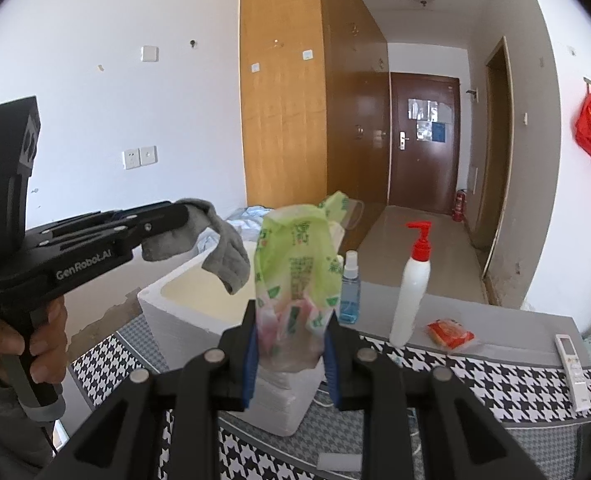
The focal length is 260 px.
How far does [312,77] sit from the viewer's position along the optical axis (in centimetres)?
119.4

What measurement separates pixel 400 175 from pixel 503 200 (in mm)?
2012

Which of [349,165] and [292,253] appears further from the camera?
[349,165]

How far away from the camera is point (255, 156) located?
1.560 meters

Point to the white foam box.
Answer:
(190, 304)

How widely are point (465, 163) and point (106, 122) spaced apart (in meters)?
3.880

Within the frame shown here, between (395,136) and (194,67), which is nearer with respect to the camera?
(194,67)

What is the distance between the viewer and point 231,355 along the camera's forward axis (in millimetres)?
82

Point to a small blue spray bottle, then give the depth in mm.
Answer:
(349, 289), 401 mm

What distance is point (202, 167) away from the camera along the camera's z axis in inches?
51.90

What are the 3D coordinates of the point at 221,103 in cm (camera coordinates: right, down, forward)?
(-44.0, -81.7, 132.0)

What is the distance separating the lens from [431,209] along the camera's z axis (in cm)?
338.2

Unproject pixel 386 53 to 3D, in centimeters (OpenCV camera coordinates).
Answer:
(128.3, -258.8, 266.3)

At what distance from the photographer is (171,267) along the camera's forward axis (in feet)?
4.117

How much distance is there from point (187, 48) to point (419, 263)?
1.461 meters

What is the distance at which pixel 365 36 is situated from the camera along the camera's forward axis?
172.3 centimetres

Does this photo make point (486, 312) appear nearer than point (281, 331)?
No

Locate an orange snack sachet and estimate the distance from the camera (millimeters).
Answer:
(450, 334), 336 millimeters

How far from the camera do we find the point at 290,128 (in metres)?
1.381

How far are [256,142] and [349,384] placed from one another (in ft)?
5.311

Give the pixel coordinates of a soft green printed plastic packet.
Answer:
[295, 275]
